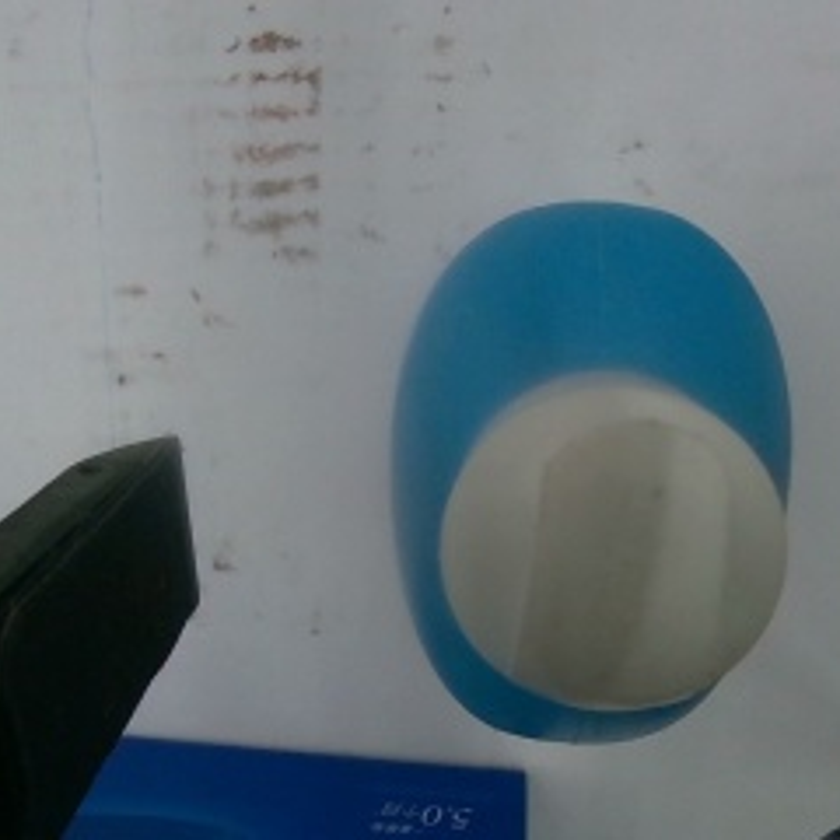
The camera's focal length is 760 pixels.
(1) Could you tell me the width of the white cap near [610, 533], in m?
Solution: Looks like 0.03 m.
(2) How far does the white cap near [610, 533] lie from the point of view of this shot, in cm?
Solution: Close to 7 cm.
